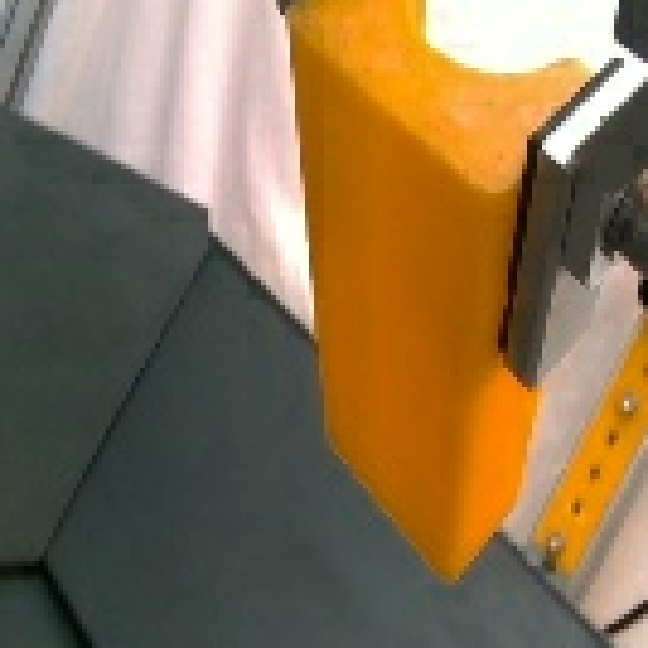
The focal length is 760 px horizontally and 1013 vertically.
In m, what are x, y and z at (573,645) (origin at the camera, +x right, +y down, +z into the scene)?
(0.133, 0.129, 0.389)

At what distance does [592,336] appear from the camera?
50.9 cm

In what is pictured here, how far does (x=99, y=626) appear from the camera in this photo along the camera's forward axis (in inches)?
16.48

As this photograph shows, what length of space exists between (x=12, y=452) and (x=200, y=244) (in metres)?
0.198

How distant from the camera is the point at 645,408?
448mm

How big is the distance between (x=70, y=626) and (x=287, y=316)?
212 millimetres

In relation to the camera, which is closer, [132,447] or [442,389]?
[442,389]

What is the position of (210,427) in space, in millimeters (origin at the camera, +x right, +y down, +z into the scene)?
(-72, 50, 491)

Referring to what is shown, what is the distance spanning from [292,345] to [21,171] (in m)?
0.186

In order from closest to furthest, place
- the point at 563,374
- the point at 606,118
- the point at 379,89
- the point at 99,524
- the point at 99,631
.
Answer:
the point at 606,118, the point at 379,89, the point at 99,631, the point at 99,524, the point at 563,374

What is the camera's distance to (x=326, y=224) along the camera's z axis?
0.485 feet

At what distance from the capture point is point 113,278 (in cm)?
51.6

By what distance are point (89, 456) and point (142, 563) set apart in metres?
0.071

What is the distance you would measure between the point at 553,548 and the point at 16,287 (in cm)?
34.5

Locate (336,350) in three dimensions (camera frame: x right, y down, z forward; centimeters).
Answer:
(0.3, 0.5, 16.6)

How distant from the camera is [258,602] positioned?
417 mm

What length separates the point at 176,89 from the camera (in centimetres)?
77.1

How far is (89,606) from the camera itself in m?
0.425

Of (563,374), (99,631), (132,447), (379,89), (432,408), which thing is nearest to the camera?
(379,89)

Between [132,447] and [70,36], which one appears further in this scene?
[70,36]

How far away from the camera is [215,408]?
50.0 centimetres

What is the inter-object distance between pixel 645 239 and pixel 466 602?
1.080 feet

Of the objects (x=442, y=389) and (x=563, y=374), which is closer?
(x=442, y=389)
